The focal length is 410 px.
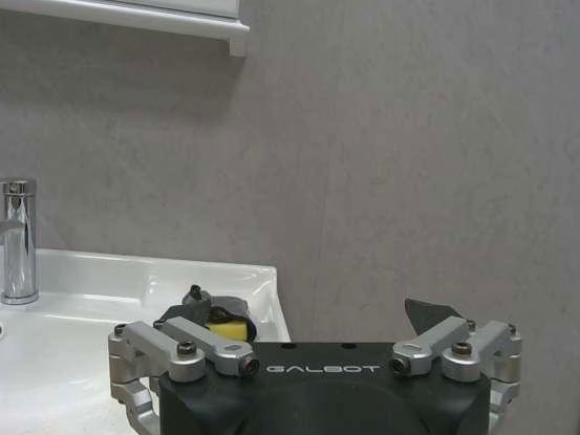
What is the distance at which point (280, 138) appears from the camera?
2.408 ft

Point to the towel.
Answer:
[215,323]

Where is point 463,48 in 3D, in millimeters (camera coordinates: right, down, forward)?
(325, -318, 761)

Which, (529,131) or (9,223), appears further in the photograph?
(529,131)

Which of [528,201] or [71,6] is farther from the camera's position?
[528,201]

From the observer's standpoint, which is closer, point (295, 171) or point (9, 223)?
point (9, 223)

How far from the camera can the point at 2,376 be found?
573mm

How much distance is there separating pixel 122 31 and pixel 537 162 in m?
0.809

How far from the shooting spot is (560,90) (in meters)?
0.794

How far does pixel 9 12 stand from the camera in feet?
2.154

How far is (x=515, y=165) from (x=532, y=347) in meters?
0.378

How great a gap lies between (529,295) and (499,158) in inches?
11.22

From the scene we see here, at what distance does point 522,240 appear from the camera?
32.06 inches

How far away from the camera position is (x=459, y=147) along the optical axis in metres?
0.779

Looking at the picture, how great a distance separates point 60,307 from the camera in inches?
25.03

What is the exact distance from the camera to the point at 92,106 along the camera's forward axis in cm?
68.7

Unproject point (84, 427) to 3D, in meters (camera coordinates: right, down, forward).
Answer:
(-0.266, 0.272, 0.528)

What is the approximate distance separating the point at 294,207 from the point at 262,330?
0.264 m
